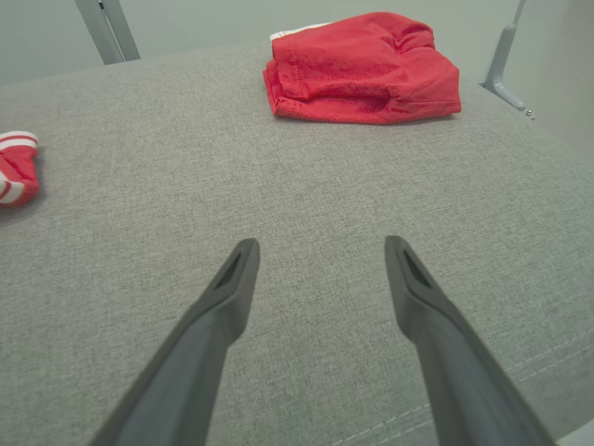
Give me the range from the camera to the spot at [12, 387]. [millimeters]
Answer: 144 millimeters
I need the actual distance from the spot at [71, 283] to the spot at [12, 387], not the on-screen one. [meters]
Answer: 0.052 meters
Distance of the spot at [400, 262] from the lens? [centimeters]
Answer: 9.1 centimeters
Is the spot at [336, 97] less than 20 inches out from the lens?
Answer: yes
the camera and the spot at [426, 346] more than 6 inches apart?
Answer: no
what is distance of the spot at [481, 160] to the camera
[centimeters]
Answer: 22.8 centimeters
